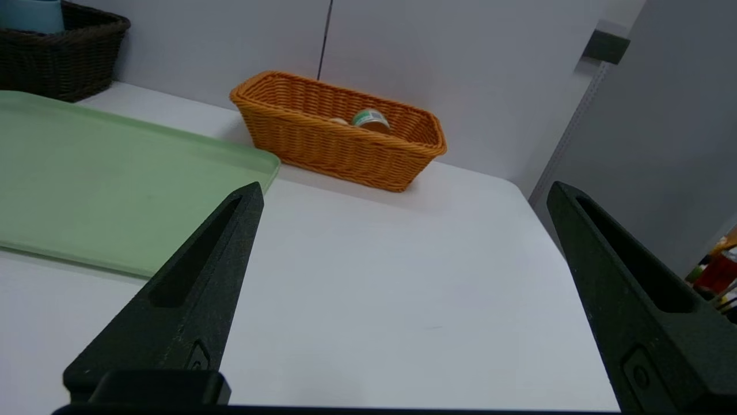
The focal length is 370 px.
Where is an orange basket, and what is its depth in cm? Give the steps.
Position in the image: (339, 146)
Endpoints: (232, 102), (435, 158)
Size in pixels = √((435 - 232)² + (158 - 102)²) = 211 px
Actual size ≈ 26.6 cm
Depth = focal length · actual size / size in pixels = 370 · 26.6 / 211 = 46.6 cm
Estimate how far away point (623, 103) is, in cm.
97.6
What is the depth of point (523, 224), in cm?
56.1
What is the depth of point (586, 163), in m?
1.089
